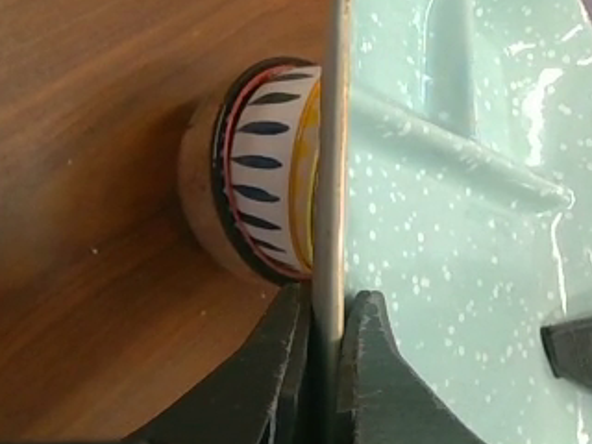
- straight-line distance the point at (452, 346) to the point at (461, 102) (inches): 2.6
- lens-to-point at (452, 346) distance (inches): 7.3
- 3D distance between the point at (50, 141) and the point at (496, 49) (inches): 9.3
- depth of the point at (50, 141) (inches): 14.5
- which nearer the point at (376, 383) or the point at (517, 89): point at (376, 383)
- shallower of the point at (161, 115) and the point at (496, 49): point at (496, 49)
